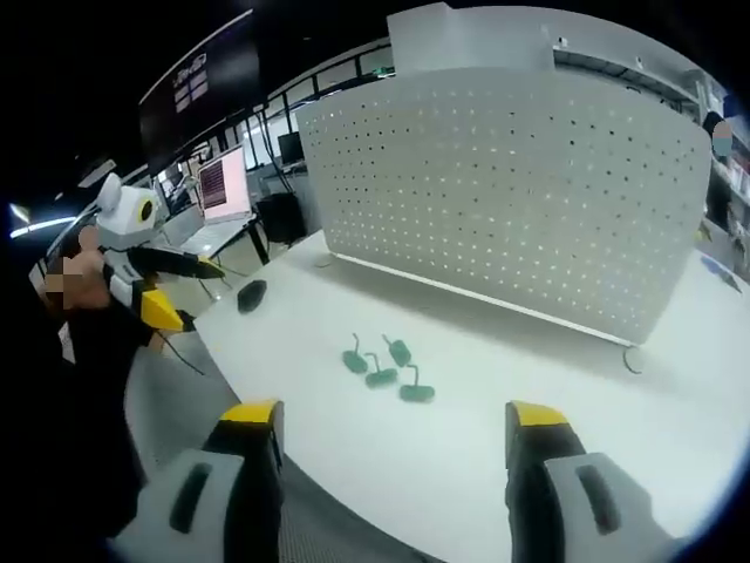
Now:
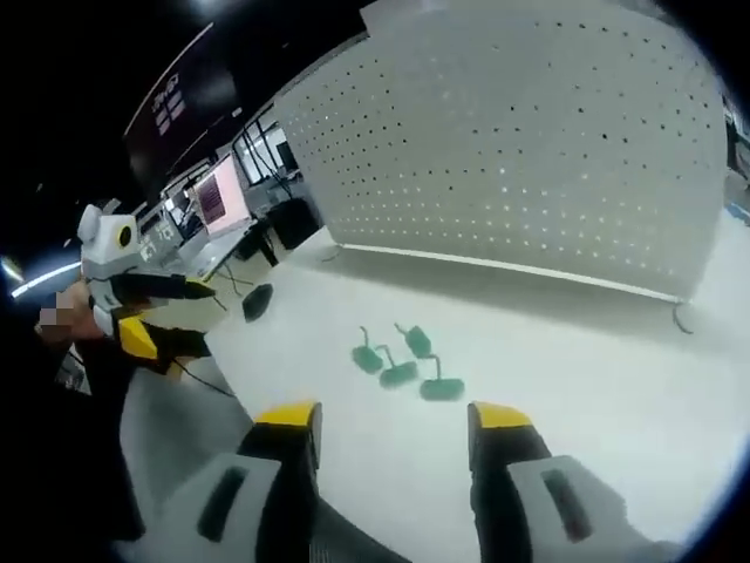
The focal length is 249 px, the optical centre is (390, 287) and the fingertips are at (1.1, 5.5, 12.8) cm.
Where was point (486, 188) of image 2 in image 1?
[475, 231]
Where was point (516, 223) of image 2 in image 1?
[495, 264]
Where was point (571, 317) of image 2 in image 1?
[531, 348]
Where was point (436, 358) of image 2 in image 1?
[415, 368]
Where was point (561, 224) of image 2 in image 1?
[533, 270]
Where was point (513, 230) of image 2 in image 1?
[492, 269]
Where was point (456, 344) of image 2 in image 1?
[434, 359]
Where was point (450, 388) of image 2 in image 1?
[423, 393]
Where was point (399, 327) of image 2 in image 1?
[385, 338]
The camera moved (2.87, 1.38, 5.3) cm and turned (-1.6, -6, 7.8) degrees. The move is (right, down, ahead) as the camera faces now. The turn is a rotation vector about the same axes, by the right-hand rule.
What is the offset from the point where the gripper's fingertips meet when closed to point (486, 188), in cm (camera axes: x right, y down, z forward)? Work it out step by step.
Match in image 1: (475, 231)
Lens distortion: too large to triangulate
Estimated depth ~ 28.2 cm
Right of the camera ~ 12.2 cm
Down from the camera ~ -12.7 cm
Offset = (right, down, depth) - fingertips = (12.2, -12.7, 28.2) - (1.1, 5.5, 12.8) = (11.1, -18.2, 15.4) cm
Between the fingers? no
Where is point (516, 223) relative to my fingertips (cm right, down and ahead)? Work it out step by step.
Match in image 1: (495, 264)
Lens distortion: too large to triangulate
Estimated depth ~ 29.0 cm
Right of the camera ~ 16.5 cm
Down from the camera ~ -8.5 cm
Offset = (right, down, depth) - fingertips = (16.5, -8.5, 29.0) - (1.1, 5.5, 12.8) = (15.4, -14.0, 16.2) cm
Between the fingers? no
